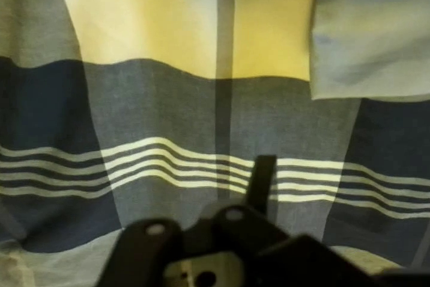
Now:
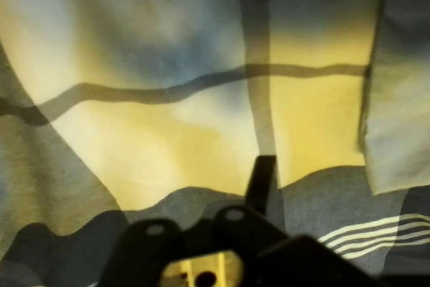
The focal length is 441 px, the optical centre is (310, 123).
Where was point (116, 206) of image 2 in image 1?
[78, 55]
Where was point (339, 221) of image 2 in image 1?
[283, 147]
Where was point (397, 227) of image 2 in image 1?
[340, 176]
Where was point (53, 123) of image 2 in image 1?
out of view
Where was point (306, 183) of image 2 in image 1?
[257, 86]
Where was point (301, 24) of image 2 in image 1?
out of view
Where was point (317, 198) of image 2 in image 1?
[266, 109]
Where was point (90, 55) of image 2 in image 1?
out of view
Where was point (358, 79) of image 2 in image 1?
out of view
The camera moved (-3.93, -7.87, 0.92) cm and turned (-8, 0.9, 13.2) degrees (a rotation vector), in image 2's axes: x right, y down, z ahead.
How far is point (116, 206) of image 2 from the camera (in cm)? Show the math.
Match in image 1: (78, 55)
Lens distortion: small
Corrected for the turn = (78, 55) rotated by (8, -0.9, -13.2) degrees = (47, 48)
Parallax in y = 48 - 206 = -158 px
Pixels from centre = 48 - 123 = -75 px
Depth = (focal length * move down - pixels from centre * move ahead) / parallax = (441 * (-7.87) - (-75) * 0.92) / (-158) = (-3470.67 - (-69)) / (-158) = -3401.67 / (-158) = 21.5 cm
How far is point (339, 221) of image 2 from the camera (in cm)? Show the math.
Match in image 1: (283, 147)
Lens distortion: small
Corrected for the turn = (283, 147) rotated by (8, -0.9, -13.2) degrees = (275, 92)
Parallax in y = 92 - 221 = -129 px
Pixels from centre = 92 - 123 = -31 px
Depth = (focal length * move down - pixels from centre * move ahead) / parallax = (441 * (-7.87) - (-31) * 0.92) / (-129) = (-3470.67 - (-28.52)) / (-129) = -3442.15 / (-129) = 26.7 cm
